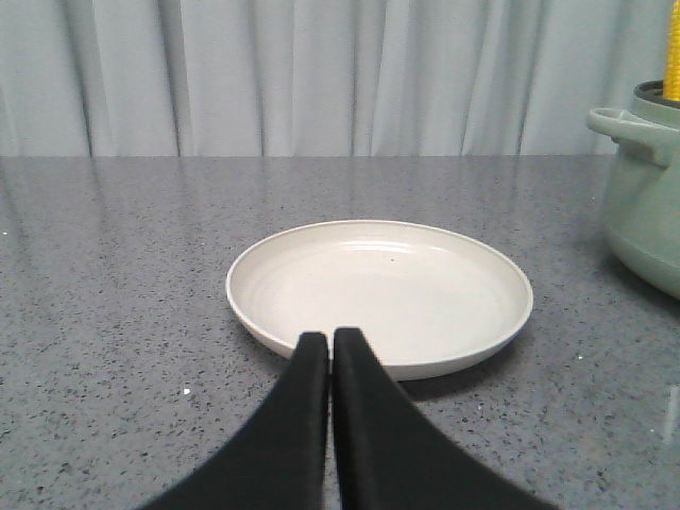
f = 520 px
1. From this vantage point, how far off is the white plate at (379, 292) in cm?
Around 37.1 centimeters.
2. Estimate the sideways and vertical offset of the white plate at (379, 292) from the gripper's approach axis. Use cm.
4.2 centimeters right / 10.3 centimeters down.
